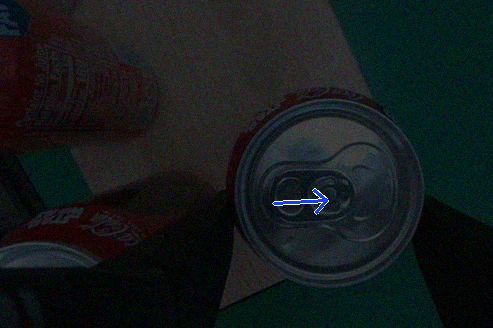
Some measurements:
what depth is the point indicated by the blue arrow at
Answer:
3.7 inches
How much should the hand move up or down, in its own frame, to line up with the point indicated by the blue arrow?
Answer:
up 0.4 inches
